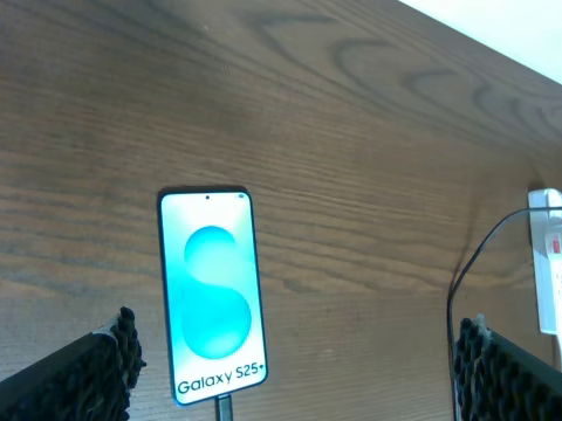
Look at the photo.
do i go right to grab the phone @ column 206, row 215?
Answer: No
Moving forward 0.29 m along where it's aimed, does the hand stay short of the phone?
Answer: No
